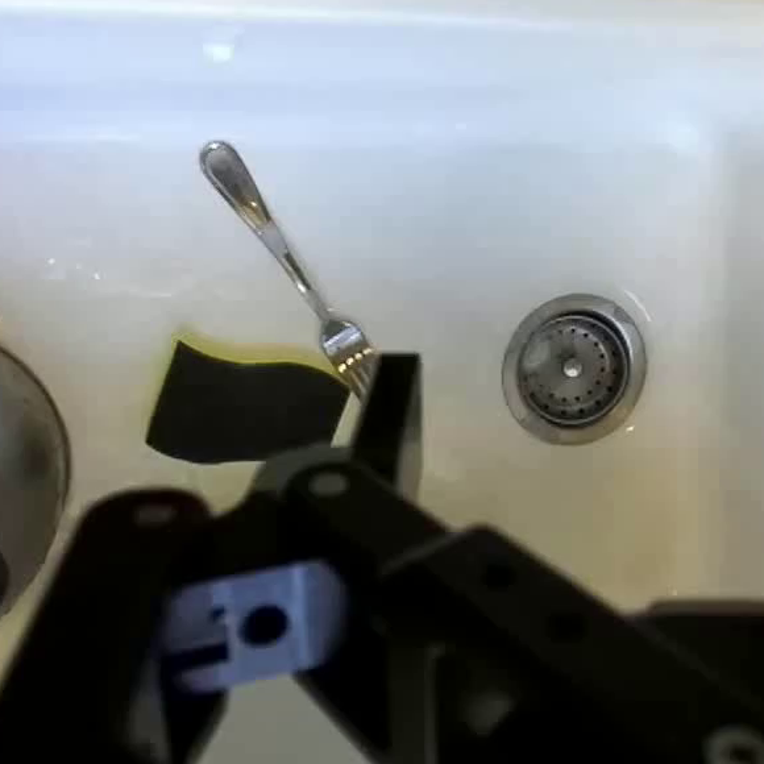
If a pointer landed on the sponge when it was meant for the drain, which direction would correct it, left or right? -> Right
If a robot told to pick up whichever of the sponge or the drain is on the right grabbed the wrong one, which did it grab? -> The sponge
